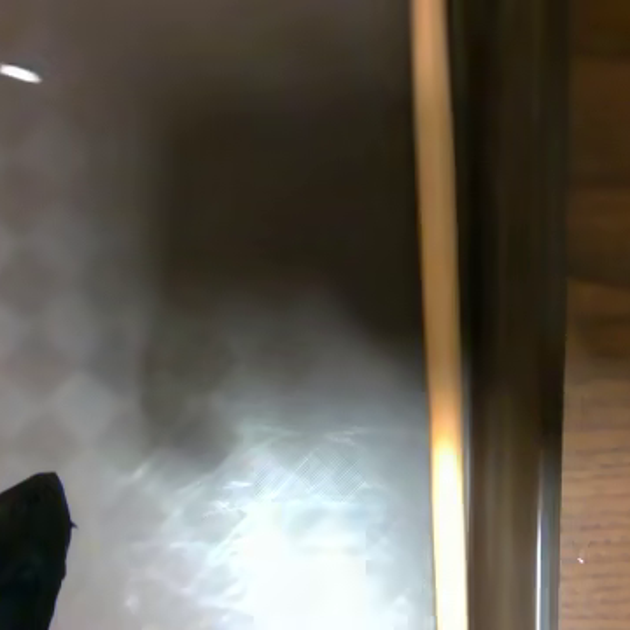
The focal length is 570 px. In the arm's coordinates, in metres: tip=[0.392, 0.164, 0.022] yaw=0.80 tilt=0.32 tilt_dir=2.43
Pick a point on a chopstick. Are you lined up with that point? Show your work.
Chopstick: pixel (431, 263)
Spot straight below the gripper: (363, 458)
Gap right in the picture ≈ 0.015 m
Gap up in the picture ≈ 0.042 m
Picture right, in the arm's axes = (cos(yaw), sin(yaw)) = (cos(0.80), sin(0.80)) = (0.697, 0.717)
Picture up, in the arm's axes = (-sin(yaw), cos(yaw)) = (-0.717, 0.697)
Move = gap right * picture right + gap up * picture up = 0.015 * (0.697, 0.717) + 0.042 * (-0.717, 0.697) = (-0.020, 0.040) m
New position = tip + move = (0.392, 0.164) + (-0.020, 0.040) = (0.372, 0.204) m
Length of the move = sqrt((-0.020)^2 + 0.040^2) = 0.045 m
Lined up (within 0.02 m)? 0.045 >= 0.02, so no
